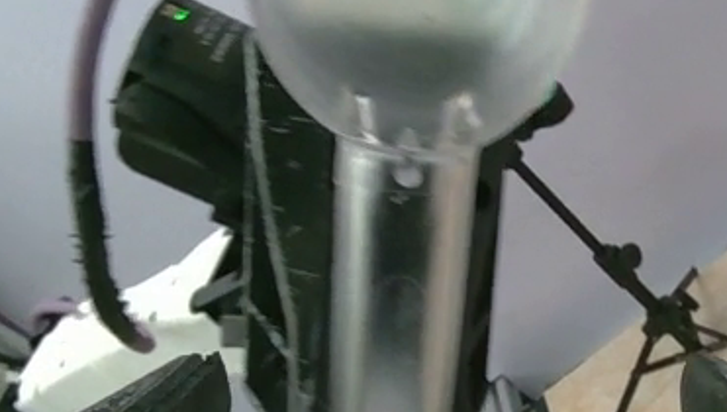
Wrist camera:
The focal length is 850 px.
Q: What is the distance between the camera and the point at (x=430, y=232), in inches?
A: 6.1 in
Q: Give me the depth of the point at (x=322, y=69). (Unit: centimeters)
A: 14.3 cm
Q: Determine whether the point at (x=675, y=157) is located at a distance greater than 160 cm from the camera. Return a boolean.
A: False
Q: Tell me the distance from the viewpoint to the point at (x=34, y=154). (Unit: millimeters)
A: 791 mm
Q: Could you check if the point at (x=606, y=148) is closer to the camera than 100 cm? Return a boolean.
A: True
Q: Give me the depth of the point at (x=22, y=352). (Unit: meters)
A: 0.884 m
